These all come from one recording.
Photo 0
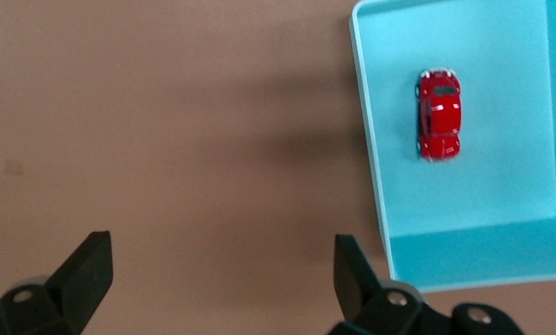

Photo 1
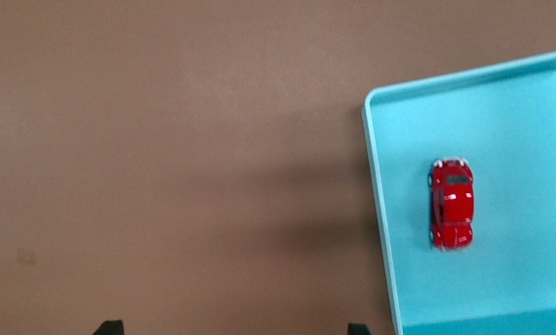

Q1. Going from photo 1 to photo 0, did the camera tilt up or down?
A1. down

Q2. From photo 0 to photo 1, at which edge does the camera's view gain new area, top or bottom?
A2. top

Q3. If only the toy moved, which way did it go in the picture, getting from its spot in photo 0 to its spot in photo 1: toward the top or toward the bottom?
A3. toward the bottom

